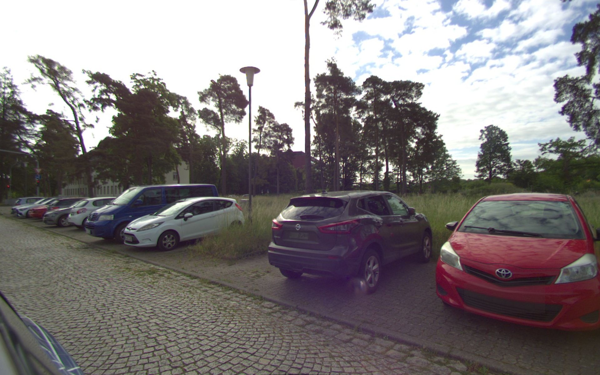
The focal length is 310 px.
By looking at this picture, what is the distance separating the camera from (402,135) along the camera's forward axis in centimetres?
4899

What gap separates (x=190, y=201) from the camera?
394 inches

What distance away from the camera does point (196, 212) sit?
10994 mm

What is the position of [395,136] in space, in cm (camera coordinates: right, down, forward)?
(1541, -749, 4802)

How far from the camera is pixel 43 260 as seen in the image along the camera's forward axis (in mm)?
7762

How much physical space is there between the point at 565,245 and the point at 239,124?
43.6 metres

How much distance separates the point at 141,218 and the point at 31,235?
7237 mm

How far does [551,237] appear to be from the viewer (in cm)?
364

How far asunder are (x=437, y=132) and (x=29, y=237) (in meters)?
48.8

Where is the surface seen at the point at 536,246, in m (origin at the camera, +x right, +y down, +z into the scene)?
(2.67, 0.64, 3.46)

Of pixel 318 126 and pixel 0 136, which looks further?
pixel 0 136

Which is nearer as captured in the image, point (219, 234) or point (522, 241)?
point (522, 241)

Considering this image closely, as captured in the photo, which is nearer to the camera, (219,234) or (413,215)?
(413,215)

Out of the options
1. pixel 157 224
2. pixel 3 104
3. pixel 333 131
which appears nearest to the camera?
pixel 157 224

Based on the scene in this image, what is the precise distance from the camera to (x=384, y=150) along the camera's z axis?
5661 centimetres

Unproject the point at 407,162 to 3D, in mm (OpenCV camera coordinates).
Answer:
(20042, -4099, 55650)

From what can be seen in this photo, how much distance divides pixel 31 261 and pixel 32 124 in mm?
66160

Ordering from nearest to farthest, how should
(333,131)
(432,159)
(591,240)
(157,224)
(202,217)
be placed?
(591,240) → (157,224) → (202,217) → (432,159) → (333,131)

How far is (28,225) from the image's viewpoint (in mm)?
18023

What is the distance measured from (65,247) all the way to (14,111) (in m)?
64.8

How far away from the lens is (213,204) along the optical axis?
1186 centimetres

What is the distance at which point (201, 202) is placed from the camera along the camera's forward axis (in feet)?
33.1

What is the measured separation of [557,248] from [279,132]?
67.4m
